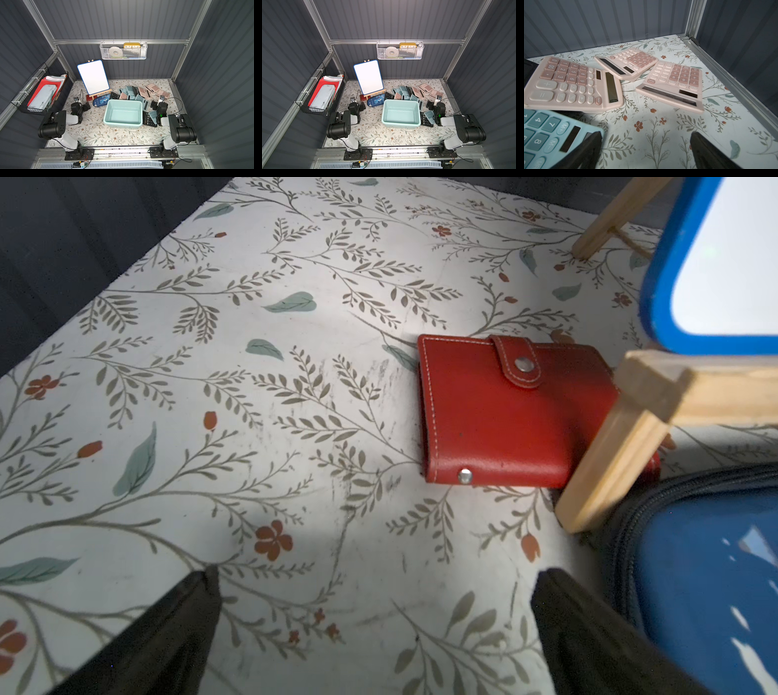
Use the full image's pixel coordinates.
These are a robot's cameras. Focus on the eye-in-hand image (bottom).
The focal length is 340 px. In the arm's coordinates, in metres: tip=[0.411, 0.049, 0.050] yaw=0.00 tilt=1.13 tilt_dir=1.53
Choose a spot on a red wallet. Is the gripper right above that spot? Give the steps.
Red wallet: pixel (509, 413)
Spot straight below the gripper: (364, 606)
Gap right in the image ≈ 0.067 m
Gap up in the image ≈ 0.071 m
Image right, in the arm's axes = (cos(yaw), sin(yaw)) = (cos(0.00), sin(0.00)) = (1.000, 0.000)
Image up, in the arm's axes = (-sin(yaw), cos(yaw)) = (0.000, 1.000)
Move = gap right × image right + gap up × image up = 0.067 × (1.000, 0.000) + 0.071 × (0.000, 1.000) = (0.067, 0.071) m
Goal = tip + move = (0.411, 0.049) + (0.067, 0.071) = (0.478, 0.120) m
Distance to move = √(0.067² + 0.071²) = 0.098 m
Lined up (within 0.02 m)? 0.098 ≥ 0.02, so no
